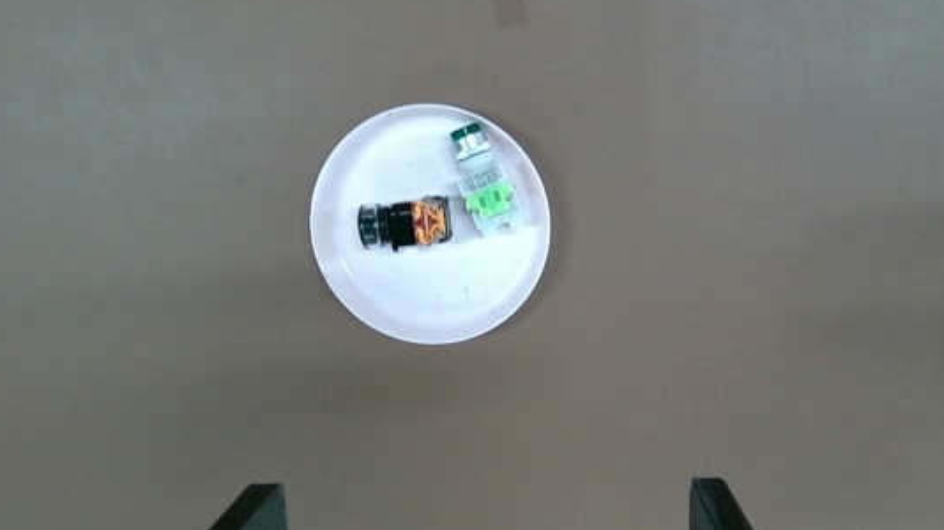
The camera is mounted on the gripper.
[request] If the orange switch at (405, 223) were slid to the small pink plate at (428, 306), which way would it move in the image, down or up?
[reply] Down.
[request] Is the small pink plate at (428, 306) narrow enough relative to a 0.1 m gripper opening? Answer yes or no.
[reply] No.
